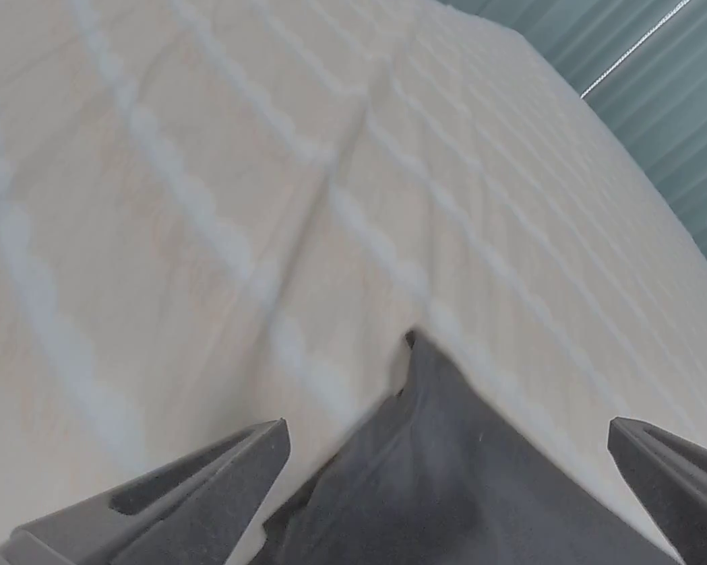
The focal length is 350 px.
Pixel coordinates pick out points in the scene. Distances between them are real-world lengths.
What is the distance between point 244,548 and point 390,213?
7.22 inches

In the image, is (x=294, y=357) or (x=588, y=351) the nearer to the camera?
(x=294, y=357)

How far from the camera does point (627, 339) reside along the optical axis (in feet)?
0.91

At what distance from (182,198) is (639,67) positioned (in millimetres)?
1501

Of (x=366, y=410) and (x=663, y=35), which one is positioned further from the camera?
(x=663, y=35)

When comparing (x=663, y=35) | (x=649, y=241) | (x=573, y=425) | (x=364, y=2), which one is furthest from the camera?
(x=663, y=35)

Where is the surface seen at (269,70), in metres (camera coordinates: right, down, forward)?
(-0.068, -0.152, 0.234)

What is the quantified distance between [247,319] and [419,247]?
0.11 m

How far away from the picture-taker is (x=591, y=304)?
0.891 ft

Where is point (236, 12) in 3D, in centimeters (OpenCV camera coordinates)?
(-11.1, -22.1, 24.8)

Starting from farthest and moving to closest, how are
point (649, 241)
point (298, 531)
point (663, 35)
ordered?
point (663, 35)
point (649, 241)
point (298, 531)

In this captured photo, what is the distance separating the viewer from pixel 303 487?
125mm

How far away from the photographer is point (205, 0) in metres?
0.24

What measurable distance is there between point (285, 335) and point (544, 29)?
152.1 cm

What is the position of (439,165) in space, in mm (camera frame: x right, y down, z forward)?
(66, -94, 264)

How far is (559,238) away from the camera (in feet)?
0.99

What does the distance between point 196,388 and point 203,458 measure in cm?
5.4

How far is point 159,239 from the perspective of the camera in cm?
14.5

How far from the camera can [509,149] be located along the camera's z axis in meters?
0.35

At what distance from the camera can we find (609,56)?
905 mm

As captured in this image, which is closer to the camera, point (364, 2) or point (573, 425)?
point (573, 425)

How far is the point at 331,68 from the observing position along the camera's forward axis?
26.9 centimetres

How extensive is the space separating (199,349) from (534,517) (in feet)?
0.57
